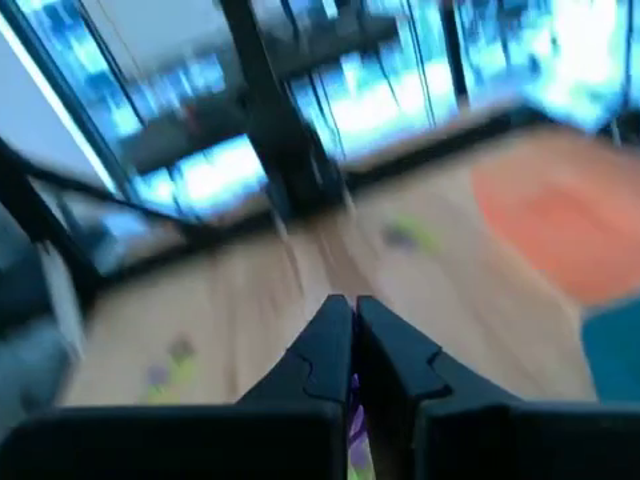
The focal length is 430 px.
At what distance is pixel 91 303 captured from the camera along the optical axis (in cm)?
66.9

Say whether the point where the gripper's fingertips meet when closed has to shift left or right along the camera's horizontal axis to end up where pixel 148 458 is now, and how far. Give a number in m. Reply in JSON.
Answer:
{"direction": "left", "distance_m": 0.024}

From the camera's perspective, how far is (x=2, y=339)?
679 millimetres

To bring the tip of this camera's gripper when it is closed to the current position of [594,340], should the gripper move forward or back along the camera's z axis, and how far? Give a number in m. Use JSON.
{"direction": "forward", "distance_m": 0.182}

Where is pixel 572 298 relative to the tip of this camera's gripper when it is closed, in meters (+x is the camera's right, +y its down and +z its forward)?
(0.217, 0.034, 0.278)

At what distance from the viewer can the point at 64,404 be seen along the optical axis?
49.8cm

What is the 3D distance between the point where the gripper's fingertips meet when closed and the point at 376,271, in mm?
406

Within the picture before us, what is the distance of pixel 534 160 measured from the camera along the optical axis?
0.56 m

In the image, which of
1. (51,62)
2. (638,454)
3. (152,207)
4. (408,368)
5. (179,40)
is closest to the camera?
(638,454)

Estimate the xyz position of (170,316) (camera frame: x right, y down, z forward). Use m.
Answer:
(-0.200, 0.102, 0.575)

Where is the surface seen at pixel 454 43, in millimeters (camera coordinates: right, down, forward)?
(803, -1180, 2586)

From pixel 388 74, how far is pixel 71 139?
2458 millimetres

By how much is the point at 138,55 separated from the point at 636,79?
305.1 cm

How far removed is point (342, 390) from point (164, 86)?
10.691ft

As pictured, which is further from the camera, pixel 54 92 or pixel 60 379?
pixel 54 92

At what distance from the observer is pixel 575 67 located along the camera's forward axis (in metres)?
2.87

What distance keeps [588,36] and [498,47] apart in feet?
2.15

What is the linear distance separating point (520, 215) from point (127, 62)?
294.9 cm

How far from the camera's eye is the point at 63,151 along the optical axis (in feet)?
10.82

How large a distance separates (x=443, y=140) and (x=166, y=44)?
268.2 cm

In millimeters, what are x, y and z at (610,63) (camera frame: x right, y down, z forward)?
(1842, -1123, 2734)

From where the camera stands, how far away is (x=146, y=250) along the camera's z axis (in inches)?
28.45

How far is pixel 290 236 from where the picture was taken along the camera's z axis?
2.096ft

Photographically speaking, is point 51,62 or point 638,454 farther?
point 51,62

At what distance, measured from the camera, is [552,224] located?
0.47m

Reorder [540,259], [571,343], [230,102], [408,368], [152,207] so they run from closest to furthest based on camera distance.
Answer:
[408,368], [571,343], [540,259], [152,207], [230,102]
